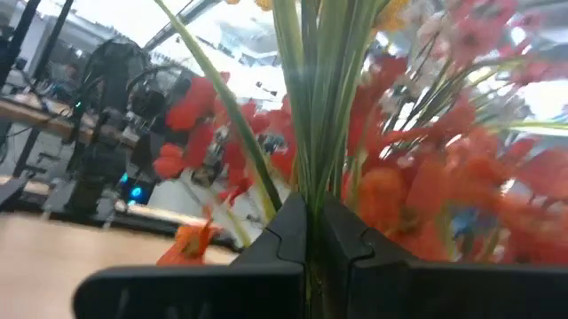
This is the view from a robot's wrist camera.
the spot at pixel <448, 279> distance from viewpoint:
3.4 centimetres
camera-to-spot at pixel <450, 295> distance:
3.4 centimetres
the spot at pixel <102, 282> vs the spot at pixel <347, 249> closest:
The spot at pixel <102, 282>
depth gap the spot at pixel <112, 195> vs the spot at pixel <58, 247>:
40.9 centimetres
the spot at pixel <58, 247>–the spot at pixel <450, 295> distance:
29.6 centimetres
spatial distance the spot at pixel <448, 279> to the spot at pixel <33, 298>:
23.6 centimetres
